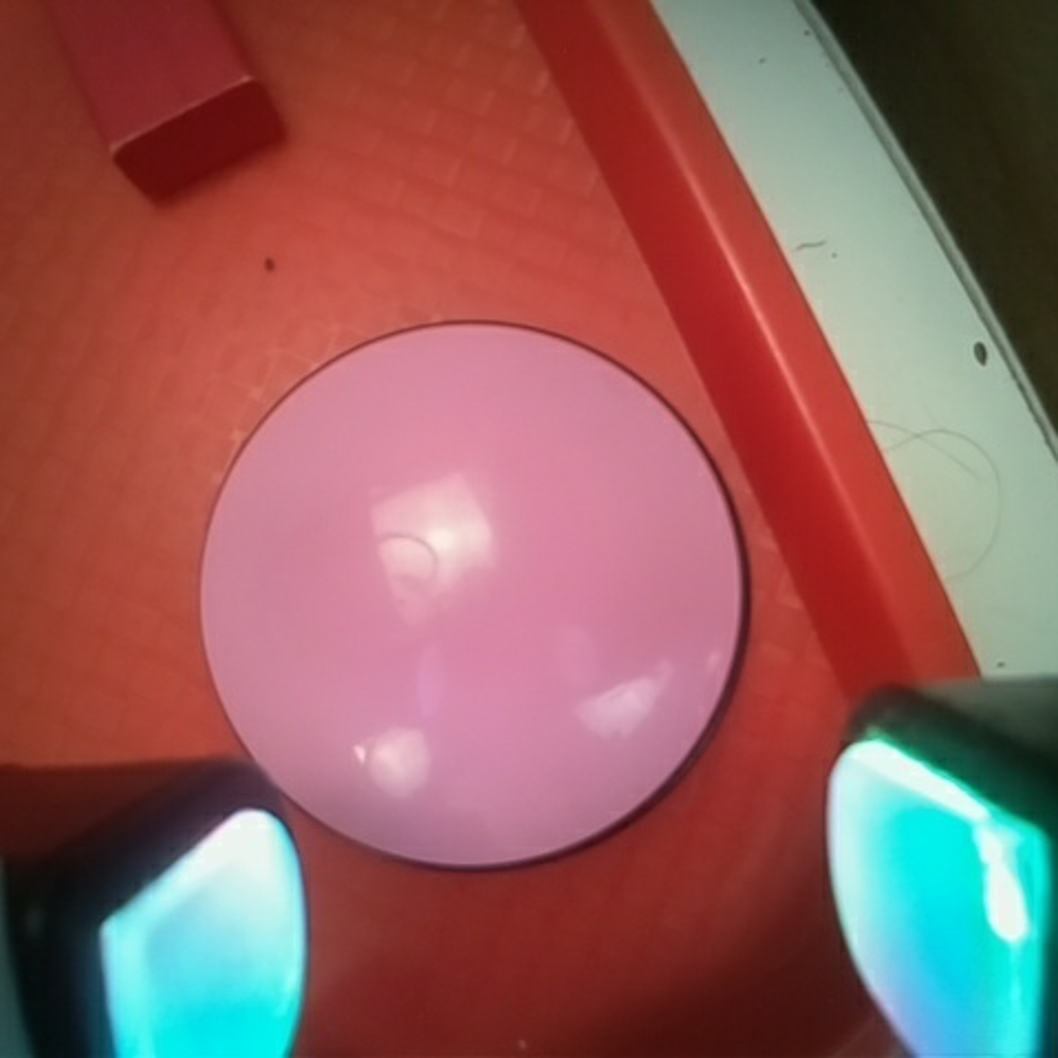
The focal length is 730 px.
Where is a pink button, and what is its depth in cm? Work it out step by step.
Location: (474, 611)
Edge pixels: (281, 403), (663, 785)
Span in pixels = √((663 - 281)² + (785 - 403)²) = 540 px
Actual span ≈ 7.0 cm
Depth = focal length × actual span / span in pixels = 730 × 7.0 / 540 = 9.5 cm
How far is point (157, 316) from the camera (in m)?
0.129
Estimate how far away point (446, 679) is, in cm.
9.1
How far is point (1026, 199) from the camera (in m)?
0.138
